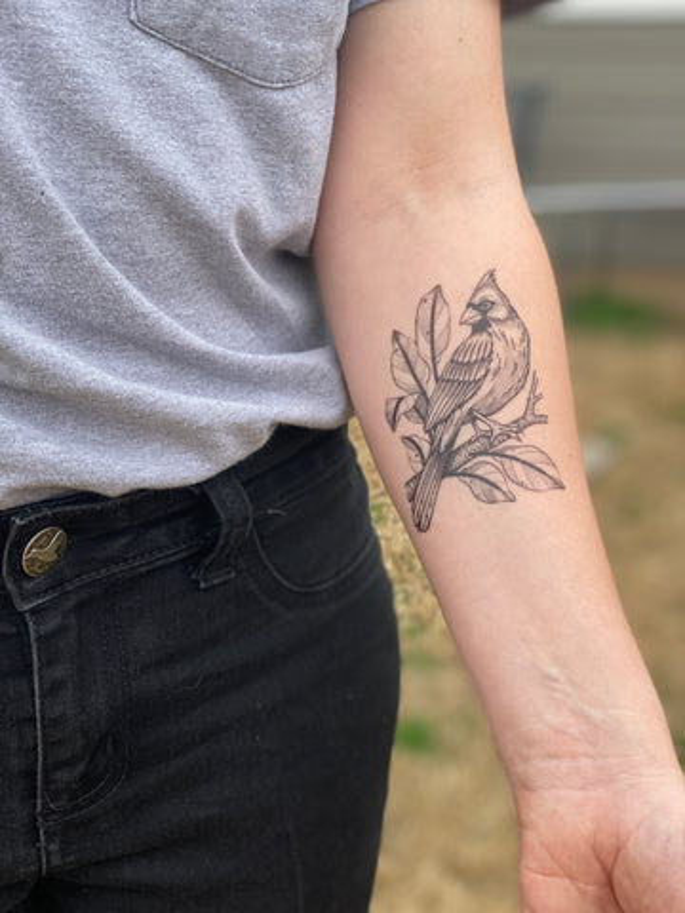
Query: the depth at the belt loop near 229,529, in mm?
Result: 825mm
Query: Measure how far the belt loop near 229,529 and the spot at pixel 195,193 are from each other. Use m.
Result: 0.147m
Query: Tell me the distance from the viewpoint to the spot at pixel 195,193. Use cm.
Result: 79.8cm
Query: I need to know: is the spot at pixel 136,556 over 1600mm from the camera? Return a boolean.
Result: false
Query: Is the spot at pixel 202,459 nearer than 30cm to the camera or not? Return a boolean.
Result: false
